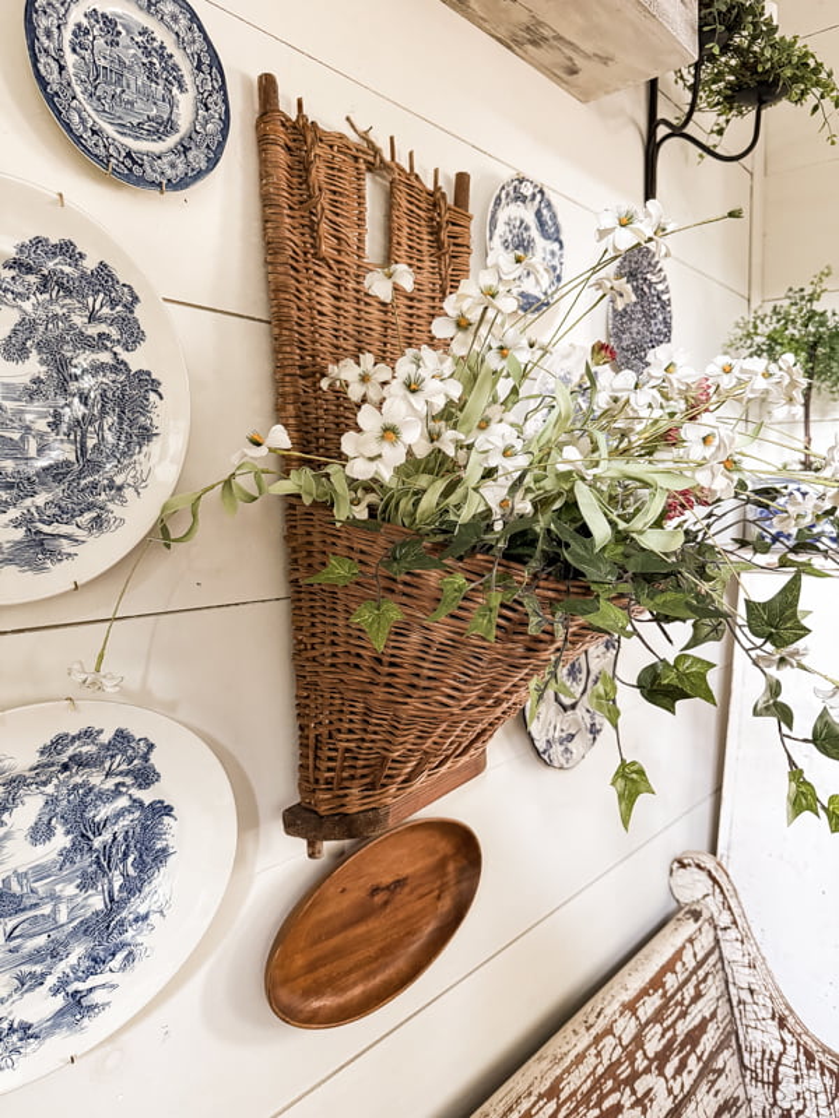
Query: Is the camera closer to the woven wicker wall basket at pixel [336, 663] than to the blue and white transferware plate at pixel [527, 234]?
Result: yes
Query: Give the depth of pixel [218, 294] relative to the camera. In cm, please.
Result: 89.1
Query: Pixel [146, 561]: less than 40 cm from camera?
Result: no
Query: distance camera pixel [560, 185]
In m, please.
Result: 1.250
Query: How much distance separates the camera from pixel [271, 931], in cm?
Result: 96.8
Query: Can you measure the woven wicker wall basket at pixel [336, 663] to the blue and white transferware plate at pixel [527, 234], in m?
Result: 0.578
